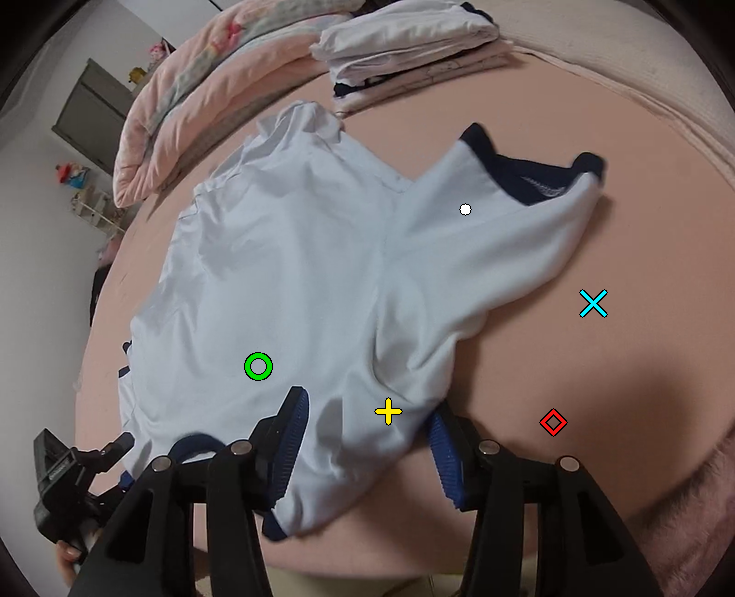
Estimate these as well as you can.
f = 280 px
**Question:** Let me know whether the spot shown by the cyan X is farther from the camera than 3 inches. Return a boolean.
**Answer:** true

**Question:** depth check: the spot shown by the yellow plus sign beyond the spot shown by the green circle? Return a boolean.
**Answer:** false

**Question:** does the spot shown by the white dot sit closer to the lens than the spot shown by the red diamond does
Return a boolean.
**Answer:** false

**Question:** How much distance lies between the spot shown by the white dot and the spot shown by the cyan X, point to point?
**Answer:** 3.2 inches

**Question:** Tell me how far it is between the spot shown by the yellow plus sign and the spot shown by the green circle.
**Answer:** 4.1 inches

